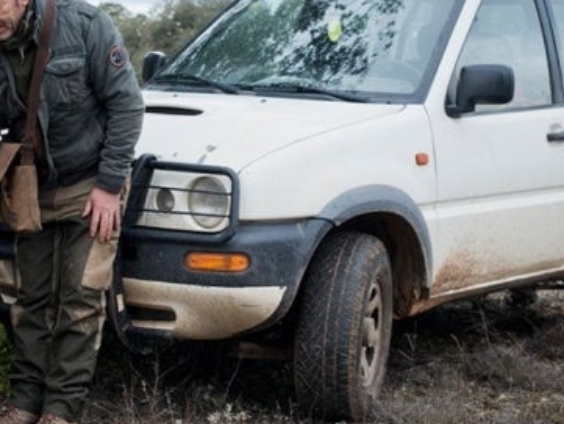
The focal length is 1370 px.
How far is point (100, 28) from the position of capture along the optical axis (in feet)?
18.3

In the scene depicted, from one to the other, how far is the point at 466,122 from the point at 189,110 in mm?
1368

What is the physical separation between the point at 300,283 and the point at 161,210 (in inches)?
28.1

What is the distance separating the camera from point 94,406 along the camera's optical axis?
20.4ft

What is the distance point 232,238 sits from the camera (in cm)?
552

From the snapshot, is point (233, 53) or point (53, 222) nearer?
point (53, 222)

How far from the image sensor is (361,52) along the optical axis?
6.67m

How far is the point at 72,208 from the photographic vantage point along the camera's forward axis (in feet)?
18.5

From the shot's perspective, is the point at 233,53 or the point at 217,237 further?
the point at 233,53

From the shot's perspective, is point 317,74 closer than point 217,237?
No

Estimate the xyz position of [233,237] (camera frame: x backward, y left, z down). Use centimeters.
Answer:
(-552, 20, 10)

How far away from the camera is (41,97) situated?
5.49 meters

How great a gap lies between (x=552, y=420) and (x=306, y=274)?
140cm

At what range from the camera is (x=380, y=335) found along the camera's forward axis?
6308mm

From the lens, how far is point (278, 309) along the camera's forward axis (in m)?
5.63

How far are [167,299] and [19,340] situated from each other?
794 mm

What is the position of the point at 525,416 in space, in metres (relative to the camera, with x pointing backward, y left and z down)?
(-6.42, -1.12, 0.94)

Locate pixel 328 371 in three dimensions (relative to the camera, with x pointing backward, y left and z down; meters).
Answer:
(-5.85, -0.20, 0.68)

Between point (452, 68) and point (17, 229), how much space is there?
89.6 inches

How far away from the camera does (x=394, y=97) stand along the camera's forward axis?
21.0 ft

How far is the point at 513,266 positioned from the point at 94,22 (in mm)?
2667
